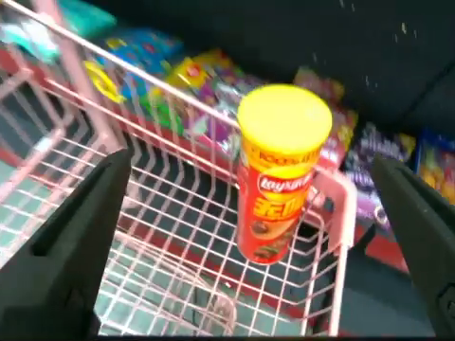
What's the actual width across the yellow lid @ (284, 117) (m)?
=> About 0.068 m, judging by the image.
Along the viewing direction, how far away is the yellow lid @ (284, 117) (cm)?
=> 22.4 cm or so.
